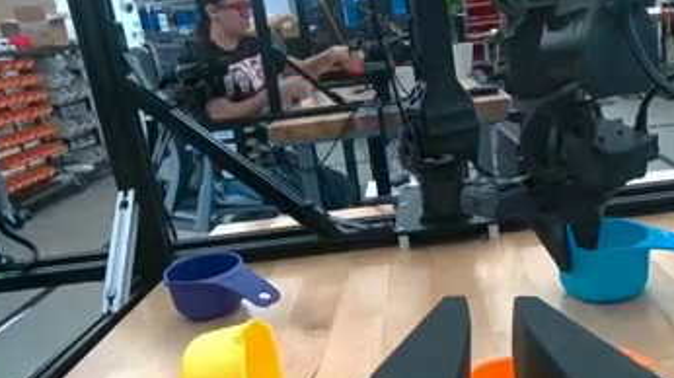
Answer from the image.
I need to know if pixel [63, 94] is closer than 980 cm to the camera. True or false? true
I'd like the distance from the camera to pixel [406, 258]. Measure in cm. 72.2 cm
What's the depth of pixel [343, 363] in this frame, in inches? 20.2 in
